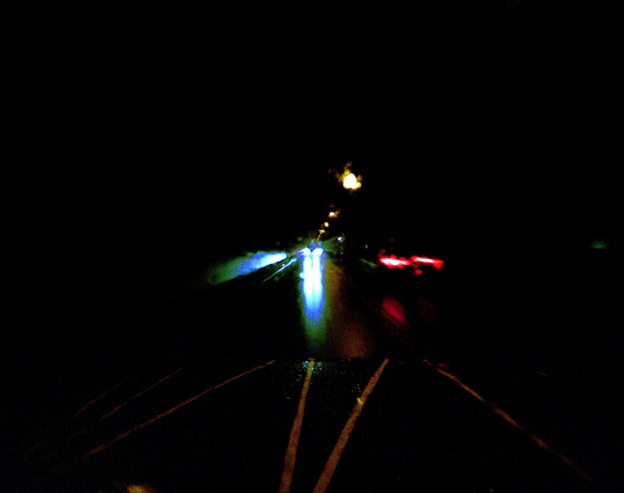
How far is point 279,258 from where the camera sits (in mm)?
22433

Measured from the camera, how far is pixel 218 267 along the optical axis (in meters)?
8.19

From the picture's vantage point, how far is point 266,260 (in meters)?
16.5

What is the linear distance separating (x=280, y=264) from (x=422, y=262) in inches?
539

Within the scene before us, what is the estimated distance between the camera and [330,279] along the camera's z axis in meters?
11.0

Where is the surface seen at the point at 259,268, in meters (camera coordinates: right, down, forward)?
(-3.42, 1.24, 14.04)

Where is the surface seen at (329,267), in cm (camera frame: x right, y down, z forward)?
(125, 146, 1698)

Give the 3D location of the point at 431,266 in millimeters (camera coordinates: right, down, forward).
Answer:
(3296, 495, 6095)

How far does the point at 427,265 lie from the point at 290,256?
86.7 ft

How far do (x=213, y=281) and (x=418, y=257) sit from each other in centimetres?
679

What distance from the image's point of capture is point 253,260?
42.7 feet

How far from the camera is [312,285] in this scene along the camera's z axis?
9.51 metres

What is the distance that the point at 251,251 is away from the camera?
13.0 m

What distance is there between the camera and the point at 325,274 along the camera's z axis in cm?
1280

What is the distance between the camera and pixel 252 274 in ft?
40.0
